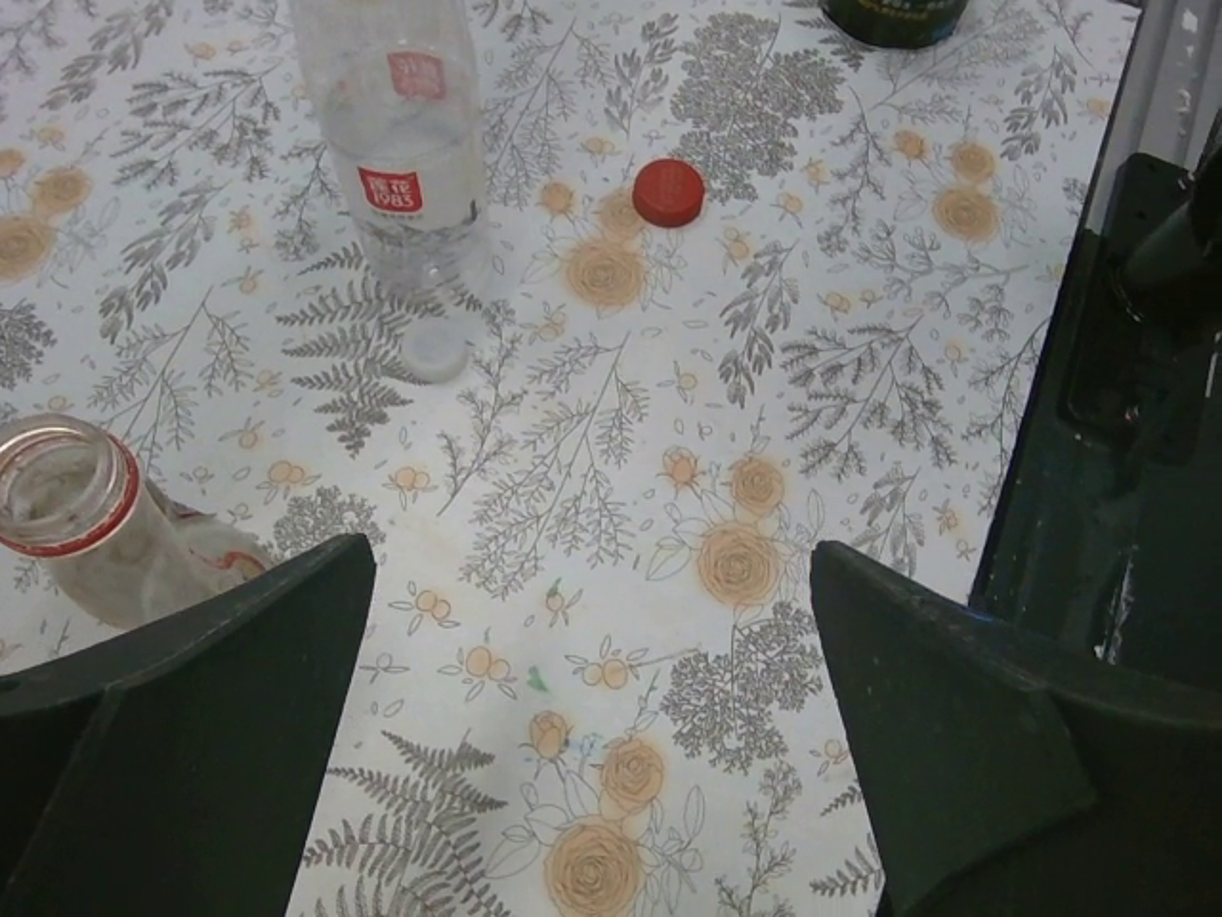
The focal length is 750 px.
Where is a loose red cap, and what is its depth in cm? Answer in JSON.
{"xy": [669, 191], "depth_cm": 41.7}
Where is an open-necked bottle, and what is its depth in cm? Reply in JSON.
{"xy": [77, 518], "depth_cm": 20.7}
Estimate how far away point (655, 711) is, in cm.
33.1
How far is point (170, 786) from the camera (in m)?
0.081
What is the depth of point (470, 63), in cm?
28.8
